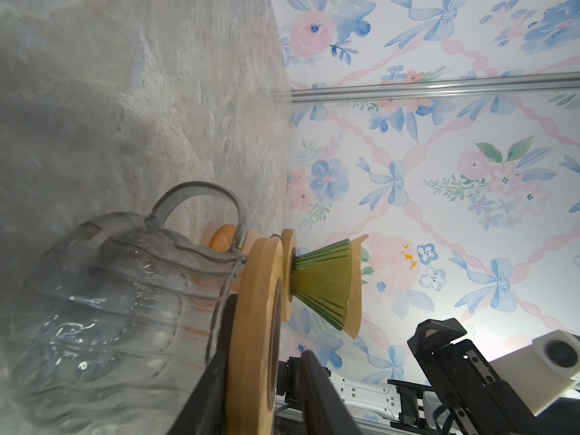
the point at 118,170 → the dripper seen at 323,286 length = 20 centimetres
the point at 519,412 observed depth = 26 centimetres
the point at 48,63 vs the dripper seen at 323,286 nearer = the point at 48,63
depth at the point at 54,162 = 11 centimetres
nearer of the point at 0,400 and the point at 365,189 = the point at 0,400
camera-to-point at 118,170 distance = 15 centimetres
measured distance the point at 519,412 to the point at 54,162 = 42 centimetres
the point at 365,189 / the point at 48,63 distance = 84 centimetres
